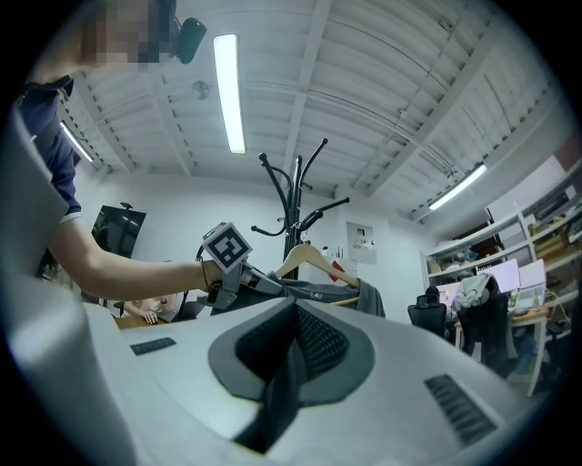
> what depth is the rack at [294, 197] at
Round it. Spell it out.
Forty-six centimetres
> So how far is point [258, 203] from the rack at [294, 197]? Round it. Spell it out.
One hundred sixty-eight centimetres
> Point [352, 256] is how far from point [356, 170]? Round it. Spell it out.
One hundred twenty-nine centimetres
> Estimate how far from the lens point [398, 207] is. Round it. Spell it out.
Two hundred forty-seven centimetres
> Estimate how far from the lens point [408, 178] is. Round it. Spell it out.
One hundred seventy-eight centimetres
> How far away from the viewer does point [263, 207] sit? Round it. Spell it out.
Two hundred one centimetres
